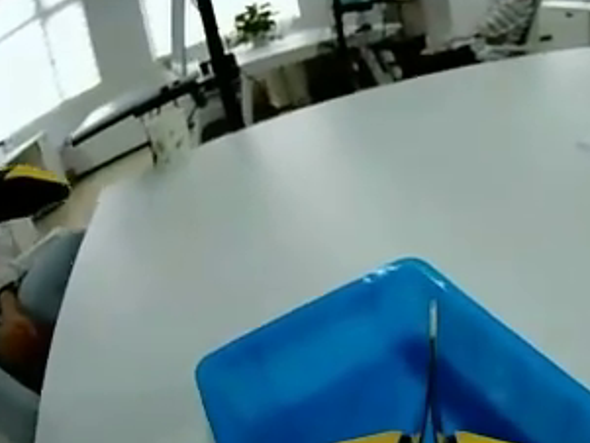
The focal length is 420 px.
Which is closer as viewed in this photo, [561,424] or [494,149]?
[561,424]

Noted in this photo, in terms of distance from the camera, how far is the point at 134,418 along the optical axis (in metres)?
0.23

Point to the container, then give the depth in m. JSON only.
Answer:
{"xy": [300, 379], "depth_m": 0.198}

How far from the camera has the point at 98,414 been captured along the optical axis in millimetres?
241

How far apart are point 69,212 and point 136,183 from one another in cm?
308.1

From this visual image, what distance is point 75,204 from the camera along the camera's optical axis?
3330 millimetres

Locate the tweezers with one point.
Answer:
[432,379]

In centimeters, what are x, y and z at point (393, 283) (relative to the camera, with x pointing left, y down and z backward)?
(-4.8, 3.1, -19.9)

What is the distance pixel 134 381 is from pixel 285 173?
0.983 feet

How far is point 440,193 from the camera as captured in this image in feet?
1.15

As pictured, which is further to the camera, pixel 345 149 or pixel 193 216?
pixel 345 149

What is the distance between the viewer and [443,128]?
1.590 ft

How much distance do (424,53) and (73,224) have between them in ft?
9.03

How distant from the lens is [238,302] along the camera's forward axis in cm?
30.0

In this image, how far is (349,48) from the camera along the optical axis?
1961mm

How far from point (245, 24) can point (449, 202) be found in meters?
2.94

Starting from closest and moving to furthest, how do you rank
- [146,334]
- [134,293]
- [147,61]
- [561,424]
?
[561,424] < [146,334] < [134,293] < [147,61]

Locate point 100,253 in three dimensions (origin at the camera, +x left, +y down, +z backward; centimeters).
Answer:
(23.6, 3.5, -45.4)

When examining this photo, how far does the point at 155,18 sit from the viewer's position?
3.64m
